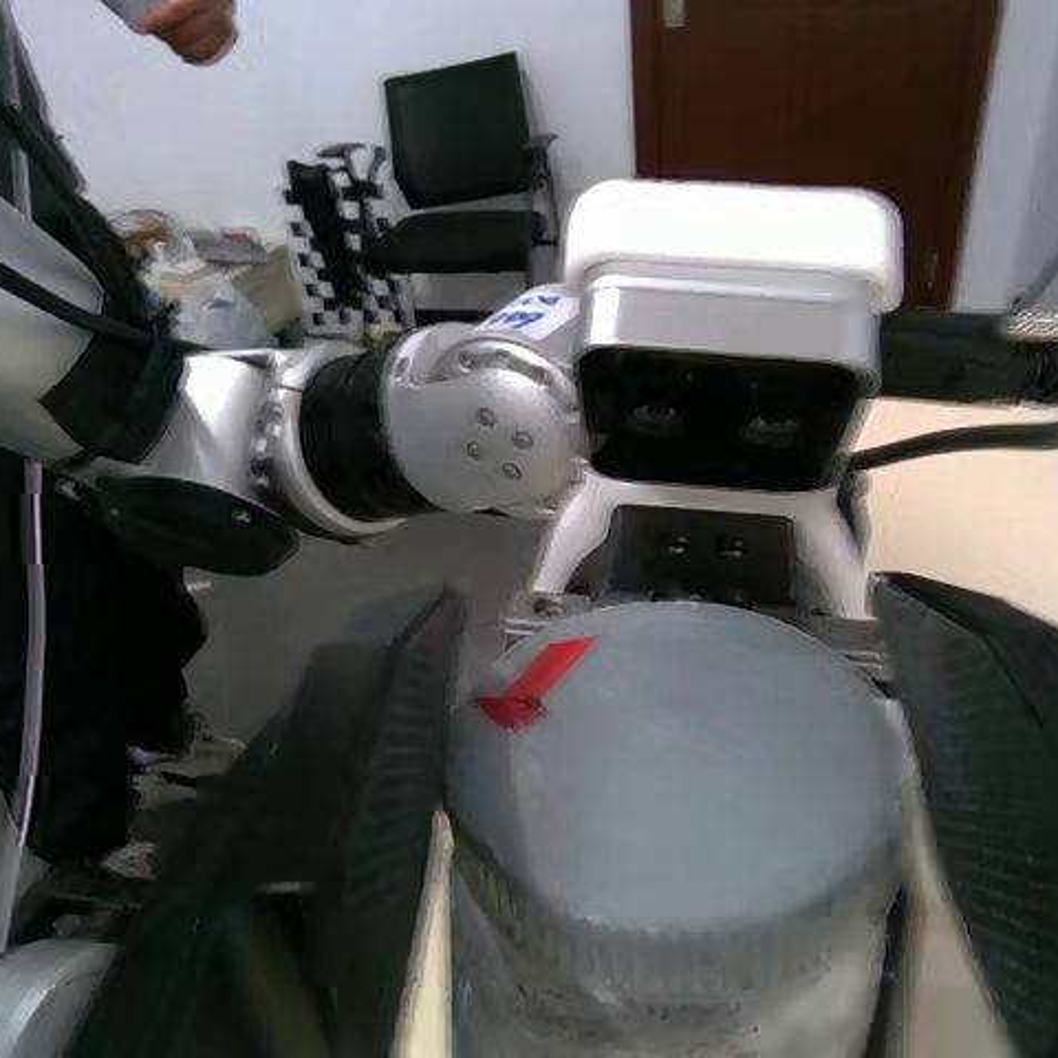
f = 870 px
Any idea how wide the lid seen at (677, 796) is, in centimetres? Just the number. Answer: 4
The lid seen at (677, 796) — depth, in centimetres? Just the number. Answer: 8
